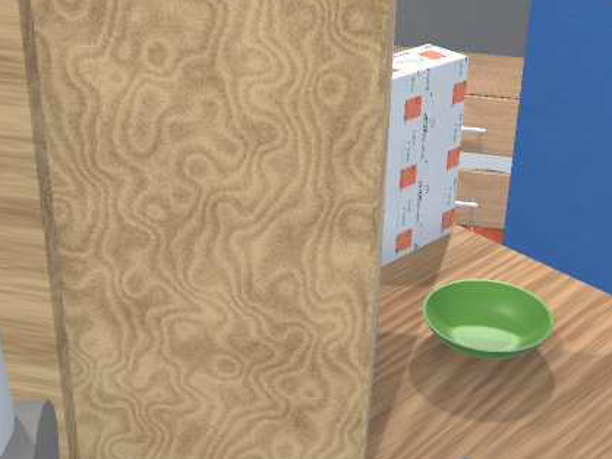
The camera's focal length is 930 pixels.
Question: How far does the camera sit from pixel column 97, row 175? Answer in a sentence.
Answer: Pixel column 97, row 175 sits about 23.4 inches away.

Question: Depth estimate for the bowl at column 488, row 318, please. Tell me briefly.
Answer: 36.1 inches, roughly.

Question: In this picture, how far from the camera is pixel column 409, row 60? Tell me briefly.
Answer: 37.8 inches.

Question: Quick check: how far is the bowl at column 488, row 318 from pixel column 409, row 60? Tell me briefly.
Answer: Roughly 10.9 inches.

Question: does pixel column 388, row 178 sit further than 60 inches away from the lens
True or false?
Answer: False.

